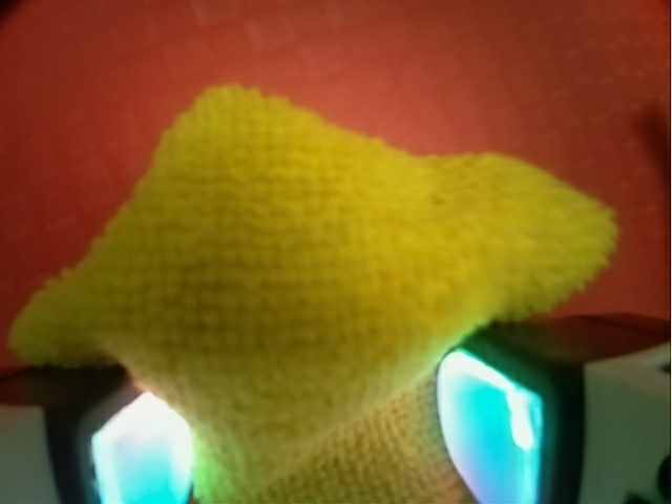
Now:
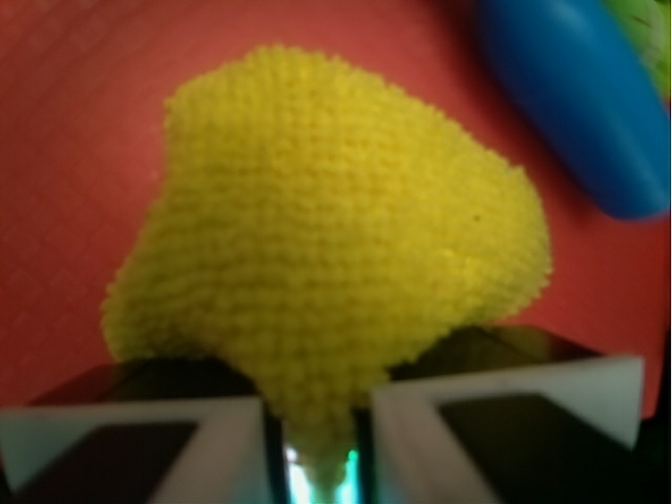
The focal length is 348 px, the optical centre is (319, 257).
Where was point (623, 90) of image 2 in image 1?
out of view
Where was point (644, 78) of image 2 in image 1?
out of view
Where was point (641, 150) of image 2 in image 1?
out of view
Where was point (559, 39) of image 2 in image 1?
out of view
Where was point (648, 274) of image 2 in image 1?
out of view
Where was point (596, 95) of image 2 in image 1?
out of view
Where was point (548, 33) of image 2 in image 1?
out of view
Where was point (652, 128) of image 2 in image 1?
out of view
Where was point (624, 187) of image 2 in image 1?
out of view
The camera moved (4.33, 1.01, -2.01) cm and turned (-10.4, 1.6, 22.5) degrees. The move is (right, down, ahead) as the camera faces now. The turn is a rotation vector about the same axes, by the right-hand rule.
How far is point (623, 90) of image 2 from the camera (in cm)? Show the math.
Same point in image 1: out of view, so can't triangulate
Depth by eye ~ 7.2 cm
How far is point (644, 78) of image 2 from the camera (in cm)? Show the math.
Same point in image 1: out of view, so can't triangulate
Depth by eye ~ 7.3 cm
